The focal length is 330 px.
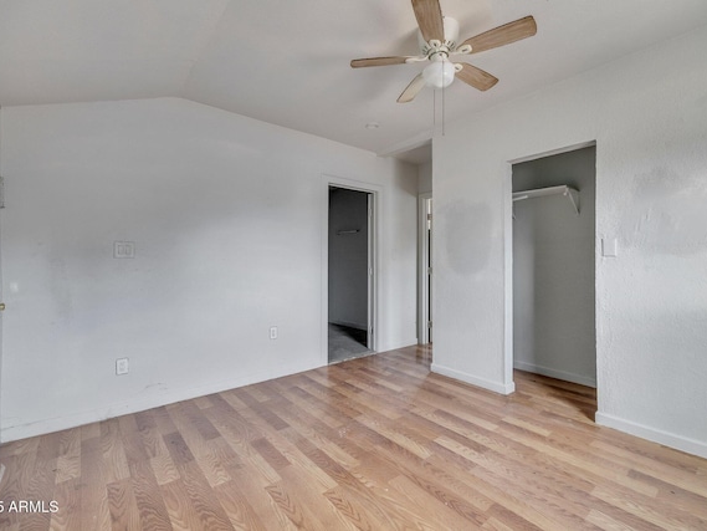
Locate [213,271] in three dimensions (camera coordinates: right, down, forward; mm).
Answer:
(-1224, 55, 2964)

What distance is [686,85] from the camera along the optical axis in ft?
6.24

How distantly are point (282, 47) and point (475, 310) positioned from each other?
254 cm

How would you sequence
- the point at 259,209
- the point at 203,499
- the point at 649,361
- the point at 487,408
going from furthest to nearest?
1. the point at 259,209
2. the point at 487,408
3. the point at 649,361
4. the point at 203,499

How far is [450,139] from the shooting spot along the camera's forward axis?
10.5 ft

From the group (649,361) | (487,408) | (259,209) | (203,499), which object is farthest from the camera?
(259,209)

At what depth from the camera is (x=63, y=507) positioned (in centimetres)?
162

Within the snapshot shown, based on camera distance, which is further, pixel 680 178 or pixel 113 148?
pixel 113 148

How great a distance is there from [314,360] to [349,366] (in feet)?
1.27

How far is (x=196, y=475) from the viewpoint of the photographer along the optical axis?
5.99 feet

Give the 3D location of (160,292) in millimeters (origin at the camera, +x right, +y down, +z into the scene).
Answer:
(-1541, 220, 2732)

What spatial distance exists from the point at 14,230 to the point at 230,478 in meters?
2.11

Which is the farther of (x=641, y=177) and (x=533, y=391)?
(x=533, y=391)

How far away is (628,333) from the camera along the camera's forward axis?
214cm

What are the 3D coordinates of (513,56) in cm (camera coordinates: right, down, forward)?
(105, -136, 213)

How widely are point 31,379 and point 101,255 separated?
91 cm

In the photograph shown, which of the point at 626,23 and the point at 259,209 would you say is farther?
the point at 259,209

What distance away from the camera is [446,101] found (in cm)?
275

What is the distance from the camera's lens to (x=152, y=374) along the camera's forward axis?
2.69 m

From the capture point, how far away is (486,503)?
1.55 m

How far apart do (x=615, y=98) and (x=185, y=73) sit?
2.97 metres

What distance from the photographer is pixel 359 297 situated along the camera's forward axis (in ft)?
19.0

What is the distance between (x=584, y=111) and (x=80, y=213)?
3.68 metres
